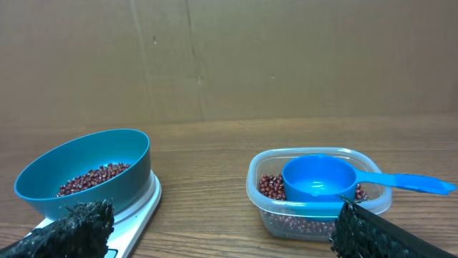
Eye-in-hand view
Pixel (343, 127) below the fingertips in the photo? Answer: no
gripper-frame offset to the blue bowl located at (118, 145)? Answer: left 18.6 centimetres, then down 11.9 centimetres, then forward 27.1 centimetres
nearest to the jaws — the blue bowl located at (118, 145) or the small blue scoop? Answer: the small blue scoop
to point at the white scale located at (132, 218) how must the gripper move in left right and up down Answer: left 13.0 centimetres, then down 17.2 centimetres
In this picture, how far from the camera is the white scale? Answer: approximately 31.5 centimetres
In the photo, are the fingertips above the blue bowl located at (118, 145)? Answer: no
